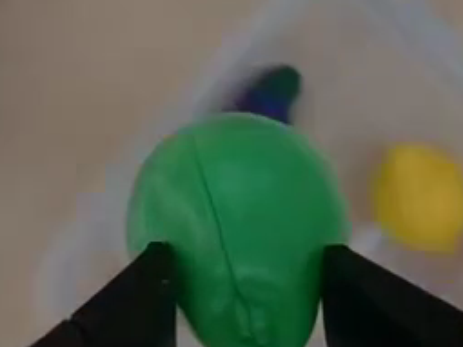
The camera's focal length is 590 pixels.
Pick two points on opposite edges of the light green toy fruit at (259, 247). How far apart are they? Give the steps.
True size: about 4.7 cm
Edge pixels: (173, 135), (313, 317)
Apparent size = sqrt((313 - 173)^2 + (317 - 135)^2) = 230 px
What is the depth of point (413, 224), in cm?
25.2
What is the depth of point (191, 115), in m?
0.261
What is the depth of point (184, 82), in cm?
25.8
